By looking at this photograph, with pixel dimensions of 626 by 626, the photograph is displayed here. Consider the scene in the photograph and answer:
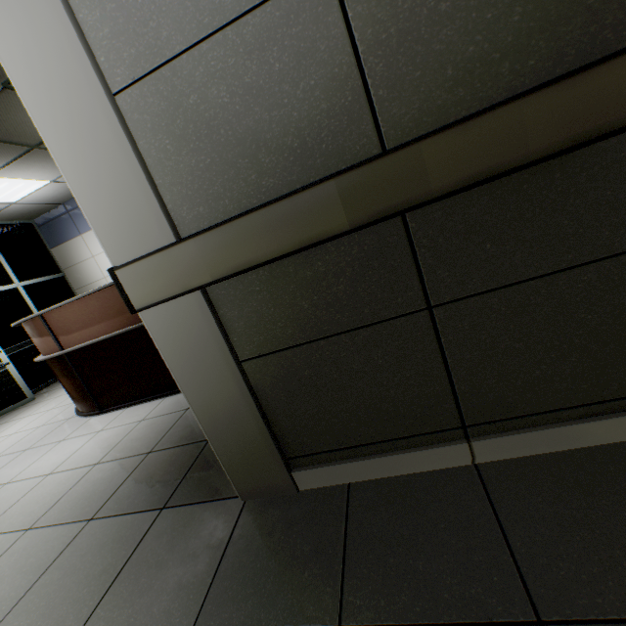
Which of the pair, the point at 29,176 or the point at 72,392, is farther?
the point at 29,176

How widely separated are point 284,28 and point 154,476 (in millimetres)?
2228

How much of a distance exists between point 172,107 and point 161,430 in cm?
227

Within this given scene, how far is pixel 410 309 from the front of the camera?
106 centimetres

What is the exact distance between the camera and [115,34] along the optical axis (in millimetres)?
931

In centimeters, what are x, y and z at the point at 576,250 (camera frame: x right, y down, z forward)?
(77, -18, 92)

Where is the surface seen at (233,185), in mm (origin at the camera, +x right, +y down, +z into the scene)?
(-259, -415, 1018)

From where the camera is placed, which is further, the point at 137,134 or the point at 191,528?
the point at 191,528

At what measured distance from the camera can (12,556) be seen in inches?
66.1

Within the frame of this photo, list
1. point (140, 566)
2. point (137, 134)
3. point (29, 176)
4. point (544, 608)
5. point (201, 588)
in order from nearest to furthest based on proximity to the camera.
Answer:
point (544, 608) → point (137, 134) → point (201, 588) → point (140, 566) → point (29, 176)

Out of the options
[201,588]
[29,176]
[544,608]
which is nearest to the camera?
[544,608]

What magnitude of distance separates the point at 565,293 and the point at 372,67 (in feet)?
2.86

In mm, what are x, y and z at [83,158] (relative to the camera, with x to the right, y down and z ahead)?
(-759, -510, 1036)

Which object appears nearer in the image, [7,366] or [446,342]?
[446,342]

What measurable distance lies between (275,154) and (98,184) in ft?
2.03

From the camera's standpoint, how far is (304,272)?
1073 millimetres

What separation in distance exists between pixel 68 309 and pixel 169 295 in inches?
102

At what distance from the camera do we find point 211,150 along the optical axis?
39.1 inches

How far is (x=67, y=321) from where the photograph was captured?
3029 mm

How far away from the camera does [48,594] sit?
1.35 m

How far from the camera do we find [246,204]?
1.03 m

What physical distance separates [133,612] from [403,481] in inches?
42.9

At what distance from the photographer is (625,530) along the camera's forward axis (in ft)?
2.75
